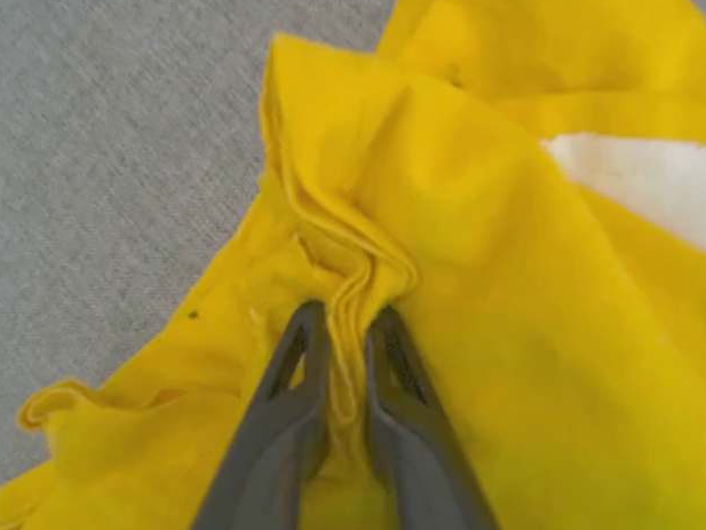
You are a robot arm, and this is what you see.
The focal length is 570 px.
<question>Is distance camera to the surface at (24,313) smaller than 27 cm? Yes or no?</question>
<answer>yes</answer>
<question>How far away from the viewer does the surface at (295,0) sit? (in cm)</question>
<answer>about 11.6 cm</answer>
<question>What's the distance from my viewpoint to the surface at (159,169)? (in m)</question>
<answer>about 0.123 m</answer>
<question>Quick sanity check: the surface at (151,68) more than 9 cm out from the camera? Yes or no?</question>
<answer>yes</answer>
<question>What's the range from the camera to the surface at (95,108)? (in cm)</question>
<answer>about 12.6 cm</answer>
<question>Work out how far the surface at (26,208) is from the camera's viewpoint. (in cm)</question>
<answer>about 13.1 cm</answer>
